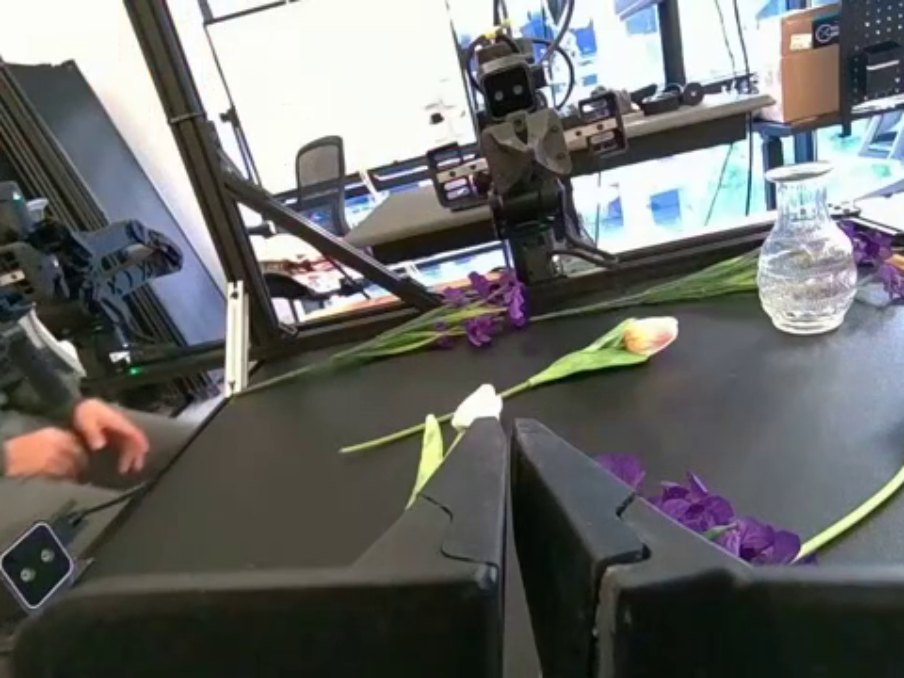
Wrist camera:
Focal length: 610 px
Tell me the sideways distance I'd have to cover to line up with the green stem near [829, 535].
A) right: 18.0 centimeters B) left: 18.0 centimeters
A) right: 18.0 centimeters
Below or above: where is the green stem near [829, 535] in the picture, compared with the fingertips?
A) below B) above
A) below
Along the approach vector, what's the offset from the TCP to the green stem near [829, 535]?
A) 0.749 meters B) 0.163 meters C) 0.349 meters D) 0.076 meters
B) 0.163 meters
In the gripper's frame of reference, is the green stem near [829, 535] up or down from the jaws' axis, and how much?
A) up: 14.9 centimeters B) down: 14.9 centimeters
B) down: 14.9 centimeters
